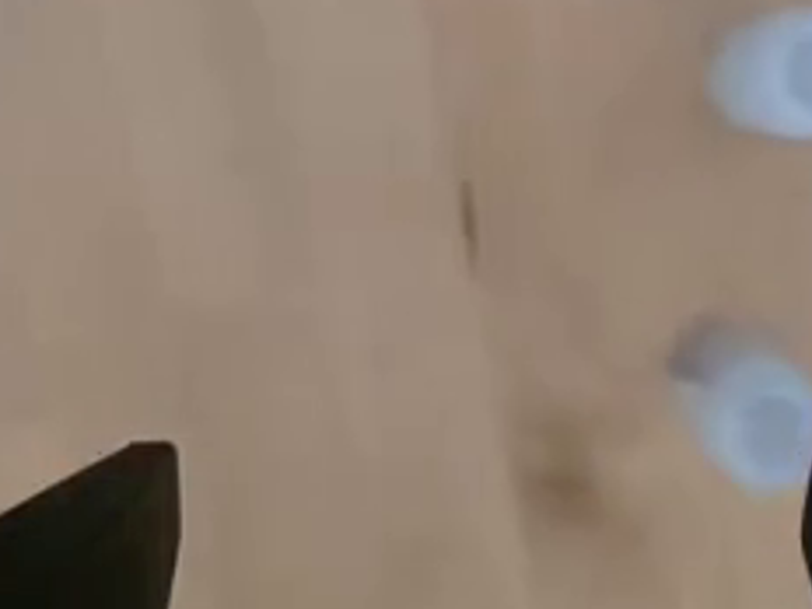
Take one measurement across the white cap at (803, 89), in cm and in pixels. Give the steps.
Real span ≈ 3.0 cm
Opposite edges: (803, 12), (803, 138)
Span in pixels = 138 - 12 = 126 px
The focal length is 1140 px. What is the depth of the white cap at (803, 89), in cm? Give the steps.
Depth = focal length * real span / span in pixels = 1140 * 3.0 / 126 = 27.1 cm
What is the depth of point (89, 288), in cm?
35.6
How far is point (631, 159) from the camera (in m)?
0.340
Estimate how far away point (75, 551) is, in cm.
8.2
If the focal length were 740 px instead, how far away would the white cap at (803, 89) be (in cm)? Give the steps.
Depth = focal length * real span / span in pixels = 740 * 3.0 / 126 = 17.6 cm
